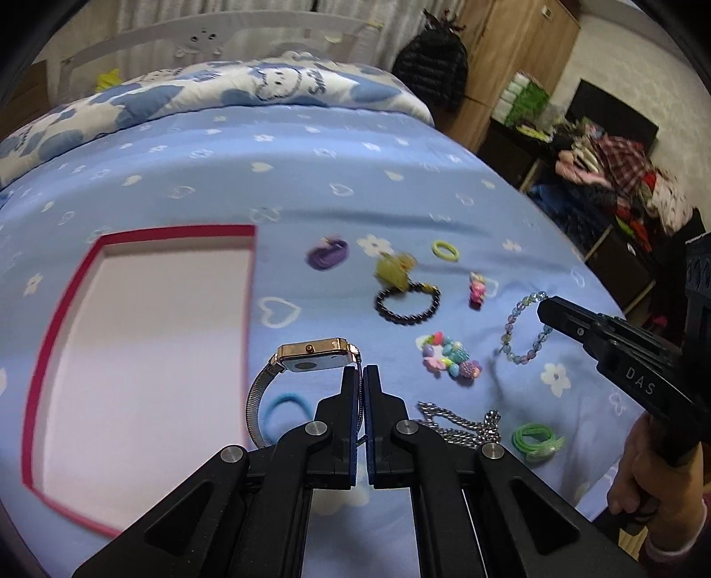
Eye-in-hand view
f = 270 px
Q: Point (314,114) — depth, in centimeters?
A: About 68.7 cm
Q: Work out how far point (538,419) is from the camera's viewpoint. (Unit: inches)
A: About 8.0 in
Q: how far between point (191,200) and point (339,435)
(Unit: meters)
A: About 0.376 m
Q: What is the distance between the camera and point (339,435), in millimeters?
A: About 78 mm
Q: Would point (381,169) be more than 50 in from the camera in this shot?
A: No
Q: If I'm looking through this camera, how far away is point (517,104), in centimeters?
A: About 124.7 cm
